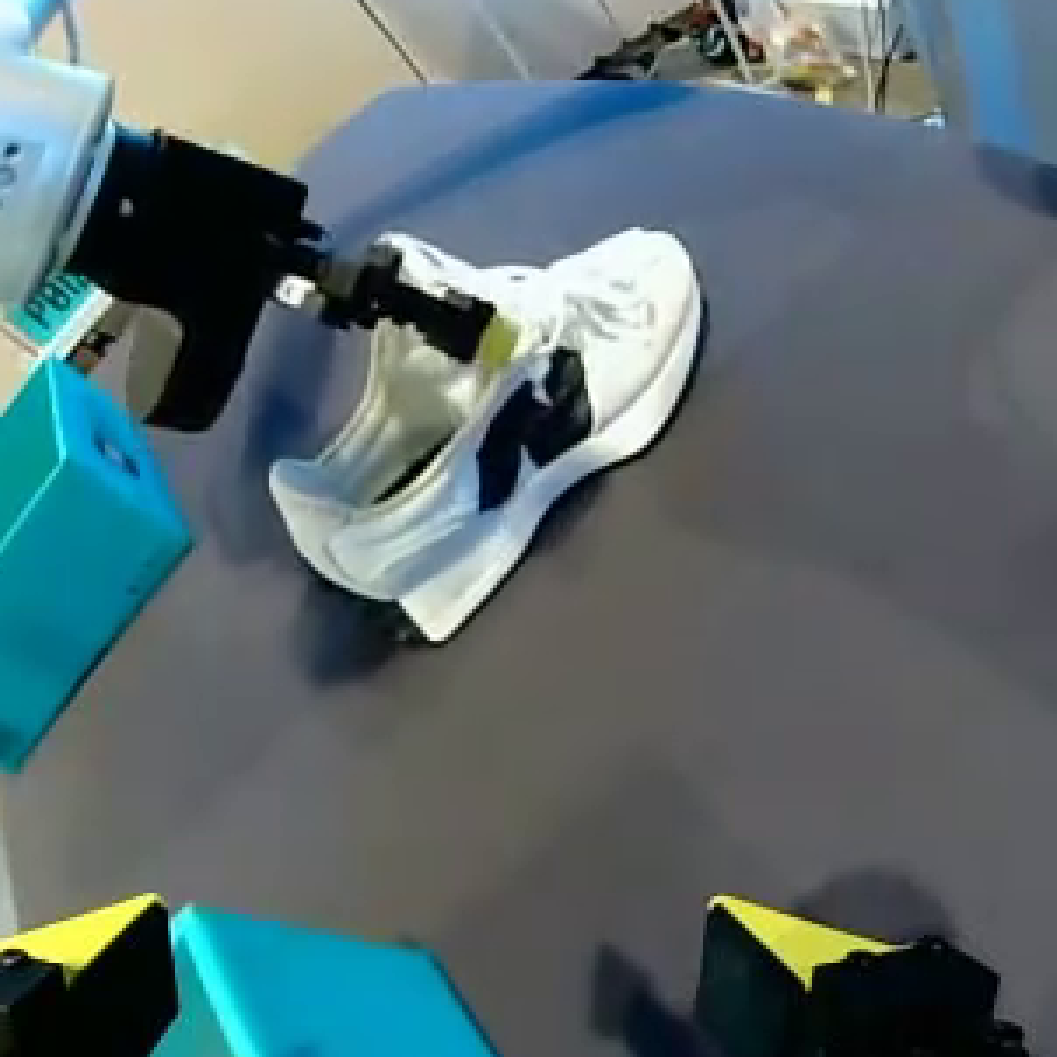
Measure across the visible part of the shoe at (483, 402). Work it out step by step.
Physical size ≈ 14.2 cm
Edges: (373, 347), (607, 465)
Size in pixels = √((607 - 373)² + (465 - 347)²) = 262 px
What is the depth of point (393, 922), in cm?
34.8
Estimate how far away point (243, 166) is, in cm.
22.6
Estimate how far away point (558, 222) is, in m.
0.54
